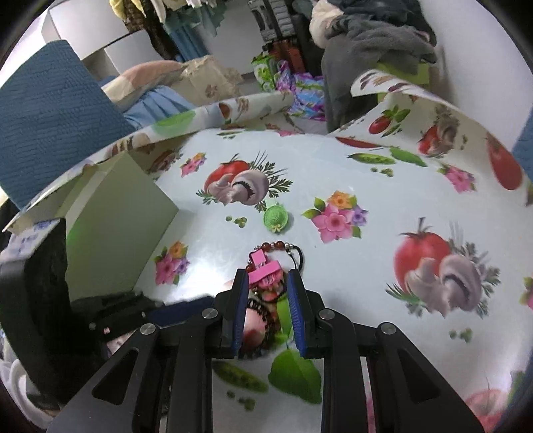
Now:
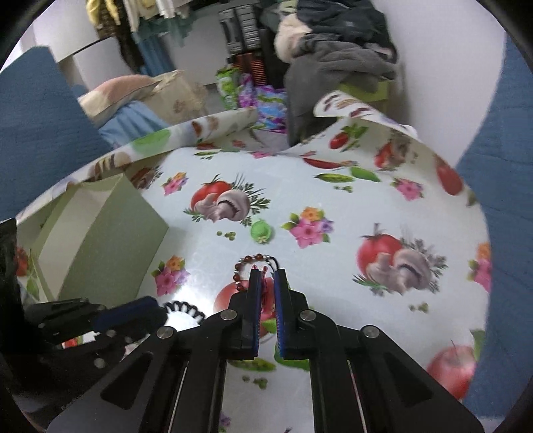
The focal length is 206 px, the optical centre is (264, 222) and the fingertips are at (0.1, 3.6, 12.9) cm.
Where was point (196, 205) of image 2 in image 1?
[209, 187]
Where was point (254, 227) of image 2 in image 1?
[268, 213]
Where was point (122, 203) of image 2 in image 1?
[122, 181]
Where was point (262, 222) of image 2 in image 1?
[278, 208]
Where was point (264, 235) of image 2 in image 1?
[279, 223]
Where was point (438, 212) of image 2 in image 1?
[493, 210]
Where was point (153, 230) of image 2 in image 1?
[160, 213]
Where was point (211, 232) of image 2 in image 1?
[220, 217]
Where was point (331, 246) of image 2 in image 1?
[362, 242]
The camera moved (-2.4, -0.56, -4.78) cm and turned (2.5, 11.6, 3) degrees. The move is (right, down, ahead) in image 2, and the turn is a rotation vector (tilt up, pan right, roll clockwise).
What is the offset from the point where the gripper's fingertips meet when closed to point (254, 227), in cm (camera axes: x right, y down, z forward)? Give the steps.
Match in image 1: (268, 213)
Lens distortion: small
With the camera's turn undone = (268, 213) rotated by (-2.5, -11.6, -3) degrees = (226, 223)
Parallax in x = 226 - 254 = -28 px
Pixels from centre = 226 - 264 = -38 px
Depth = (focal length · move right - pixels from centre · move ahead) / parallax = (206 · (-2.4) - (-38) · (-4.78)) / (-28) = (-494.4 - 181.64) / (-28) = -676.04 / (-28) = 24.1 cm
Right of the camera = (x - centre x) · depth / focal length = (254 - 264) · 24.1 / 206 = -1.2 cm
Down from the camera = (y - centre y) · depth / focal length = (227 - 222) · 24.1 / 206 = 0.6 cm
From the fingertips = (right, down, depth) - fingertips = (-1.2, 0.6, 24.1) - (0.1, 3.6, 12.9) = (-1.3, -3.0, 11.2) cm
Between the fingers? no
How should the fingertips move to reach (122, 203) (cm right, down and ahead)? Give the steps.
Match in image 1: (122, 181)
Lens distortion: too large to triangulate
Estimated depth ≈ 19.2 cm
Right of the camera ≈ -16.2 cm
Down from the camera ≈ -2.2 cm
From the fingertips = (right, down, depth) - fingertips = (-16.2, -2.2, 19.2) - (0.1, 3.6, 12.9) = (-16.3, -5.8, 6.3) cm
Between the fingers? no
